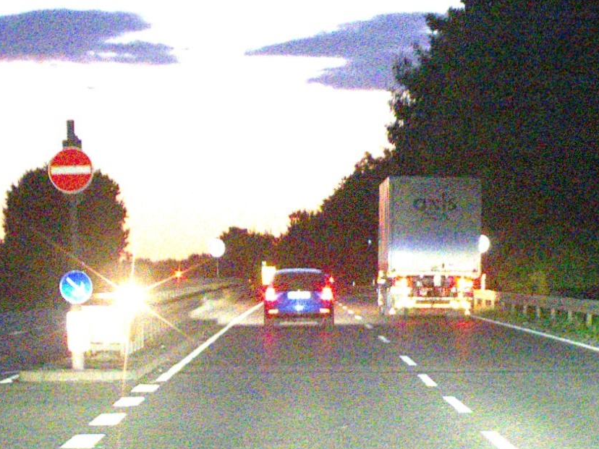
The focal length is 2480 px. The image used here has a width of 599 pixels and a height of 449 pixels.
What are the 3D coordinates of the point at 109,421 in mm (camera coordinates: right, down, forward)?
(-1992, 2062, 26016)

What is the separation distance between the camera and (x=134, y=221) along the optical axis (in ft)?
106

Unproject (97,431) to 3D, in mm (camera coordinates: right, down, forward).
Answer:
(-2015, 2048, 24722)

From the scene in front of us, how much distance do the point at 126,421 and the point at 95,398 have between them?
15.4ft

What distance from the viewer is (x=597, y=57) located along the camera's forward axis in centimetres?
5560

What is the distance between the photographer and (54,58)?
106ft

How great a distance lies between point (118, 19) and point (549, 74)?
25620mm

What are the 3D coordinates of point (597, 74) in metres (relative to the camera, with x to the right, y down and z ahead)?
(6.72, -3.37, 56.04)

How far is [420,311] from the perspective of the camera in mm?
67504

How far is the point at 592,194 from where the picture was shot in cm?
6945

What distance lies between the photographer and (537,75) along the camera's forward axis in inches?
2548

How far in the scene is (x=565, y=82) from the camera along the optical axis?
186 feet

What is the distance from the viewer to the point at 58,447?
22436 millimetres

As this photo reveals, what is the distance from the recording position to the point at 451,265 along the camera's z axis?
67.3m
